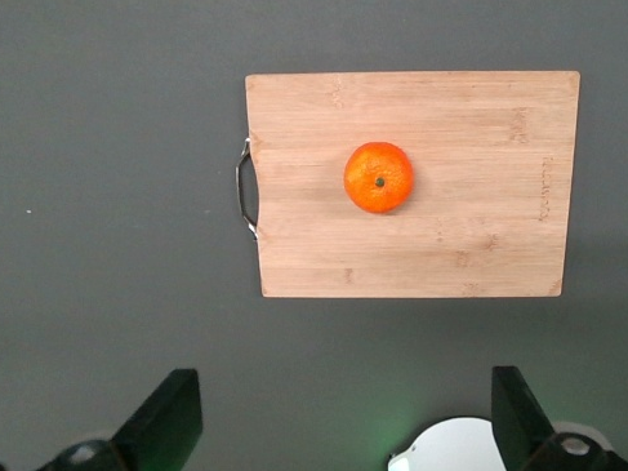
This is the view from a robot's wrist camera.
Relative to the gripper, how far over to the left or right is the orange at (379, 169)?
Right: 1.0 centimetres
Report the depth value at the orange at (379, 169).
46.4 centimetres
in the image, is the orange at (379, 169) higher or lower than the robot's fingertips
Higher
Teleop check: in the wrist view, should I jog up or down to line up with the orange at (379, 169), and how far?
Up: 7.3 centimetres
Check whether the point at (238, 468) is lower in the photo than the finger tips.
Yes
